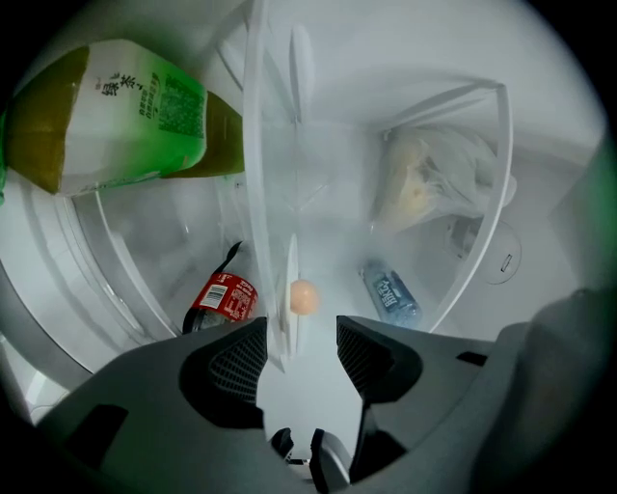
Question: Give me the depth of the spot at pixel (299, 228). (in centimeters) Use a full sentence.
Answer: Seen from the camera, the spot at pixel (299, 228) lies at a depth of 37.3 centimeters.

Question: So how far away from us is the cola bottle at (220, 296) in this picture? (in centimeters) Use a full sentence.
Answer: From where the picture was taken, the cola bottle at (220, 296) is about 20.3 centimeters away.

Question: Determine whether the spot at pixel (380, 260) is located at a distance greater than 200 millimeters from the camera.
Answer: yes

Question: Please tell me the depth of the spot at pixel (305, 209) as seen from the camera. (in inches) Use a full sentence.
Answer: The camera sees the spot at pixel (305, 209) at a depth of 13.8 inches.

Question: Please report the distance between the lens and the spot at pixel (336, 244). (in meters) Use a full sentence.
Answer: The spot at pixel (336, 244) lies at roughly 0.392 meters from the camera.

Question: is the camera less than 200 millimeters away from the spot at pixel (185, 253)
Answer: no

